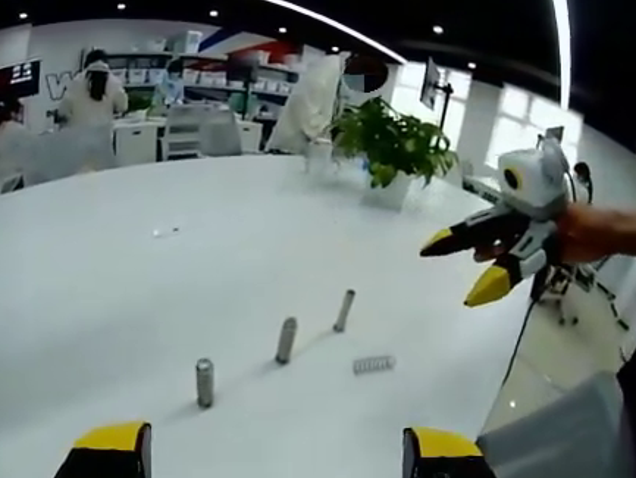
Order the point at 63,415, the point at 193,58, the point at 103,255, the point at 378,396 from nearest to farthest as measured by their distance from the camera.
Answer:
the point at 63,415
the point at 378,396
the point at 103,255
the point at 193,58

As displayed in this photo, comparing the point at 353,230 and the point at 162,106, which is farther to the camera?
the point at 162,106

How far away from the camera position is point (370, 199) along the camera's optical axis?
993mm

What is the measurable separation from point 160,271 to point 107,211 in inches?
12.24

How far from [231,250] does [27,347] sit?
362mm

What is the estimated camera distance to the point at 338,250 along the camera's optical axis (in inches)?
23.80

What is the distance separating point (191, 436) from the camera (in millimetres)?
209

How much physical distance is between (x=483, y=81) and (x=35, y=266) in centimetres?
637.6

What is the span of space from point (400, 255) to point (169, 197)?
1.850 ft

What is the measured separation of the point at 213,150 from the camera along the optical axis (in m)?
2.567

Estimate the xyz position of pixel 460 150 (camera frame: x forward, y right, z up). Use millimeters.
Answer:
(5115, 2606, 1673)

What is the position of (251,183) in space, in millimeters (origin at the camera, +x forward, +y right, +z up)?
(934, -200, 175)

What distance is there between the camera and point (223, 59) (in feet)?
16.163

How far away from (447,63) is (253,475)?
21.628ft

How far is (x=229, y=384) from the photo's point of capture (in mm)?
272

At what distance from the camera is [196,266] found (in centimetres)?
45.0

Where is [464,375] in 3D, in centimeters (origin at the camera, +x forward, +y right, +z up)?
(35.0, 20.0, -17.1)

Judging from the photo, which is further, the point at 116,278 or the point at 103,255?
the point at 103,255

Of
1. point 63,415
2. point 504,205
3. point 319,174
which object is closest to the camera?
point 63,415

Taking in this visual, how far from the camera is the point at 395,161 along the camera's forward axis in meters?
0.876

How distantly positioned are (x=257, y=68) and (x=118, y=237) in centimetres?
412.8

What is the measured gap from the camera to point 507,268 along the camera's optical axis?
0.249 metres

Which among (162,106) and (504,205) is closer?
(504,205)
